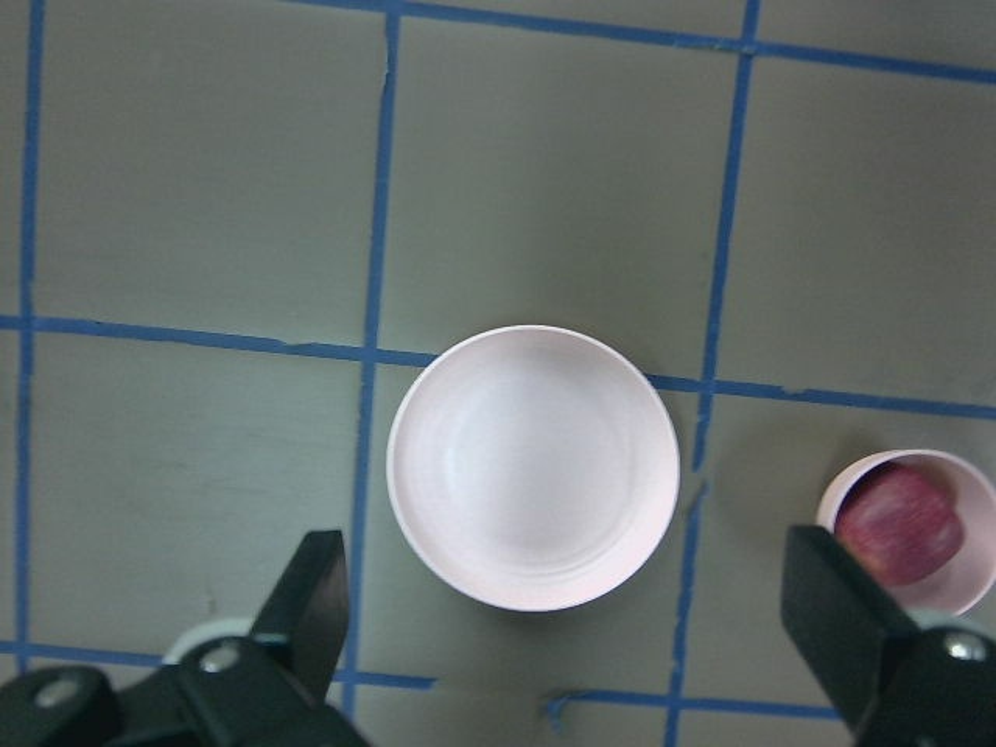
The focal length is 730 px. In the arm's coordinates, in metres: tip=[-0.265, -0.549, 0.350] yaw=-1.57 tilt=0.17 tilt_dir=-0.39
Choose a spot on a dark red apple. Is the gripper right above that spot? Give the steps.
Dark red apple: pixel (897, 525)
Where the gripper would land: (506, 403)
Offset right in the image ≈ 0.253 m
Offset up in the image ≈ -0.079 m
Image right, in the arm's axes = (cos(yaw), sin(yaw)) = (cos(-1.57), sin(-1.57)) = (0.001, -1.000)
Image up, in the arm's axes = (-sin(yaw), cos(yaw)) = (1.000, 0.001)
Move = offset right × image right + offset up × image up = 0.253 × (0.001, -1.000) + (-0.079) × (1.000, 0.001) = (-0.079, -0.253) m
New position = tip + move = (-0.265, -0.549) + (-0.079, -0.253) = (-0.344, -0.802) m
Length of the move = √((-0.079)² + (-0.253)²) = 0.265 m
Lined up (within 0.02 m)? 0.265 ≥ 0.02, so no
